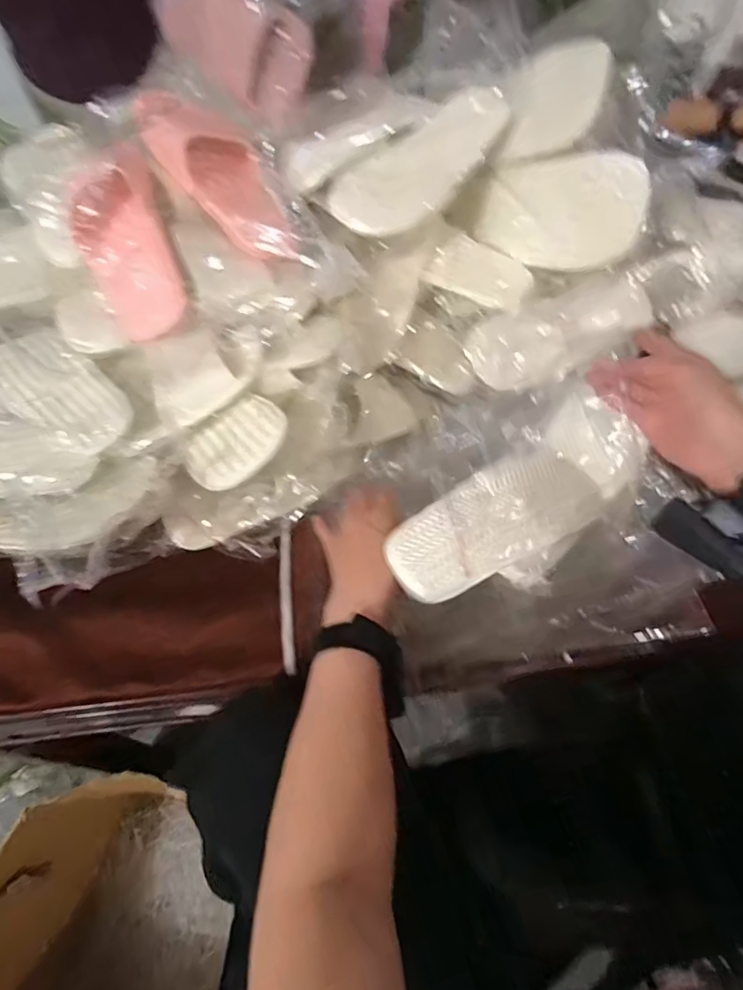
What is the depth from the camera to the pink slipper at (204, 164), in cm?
55.9
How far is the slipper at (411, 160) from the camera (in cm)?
61.2
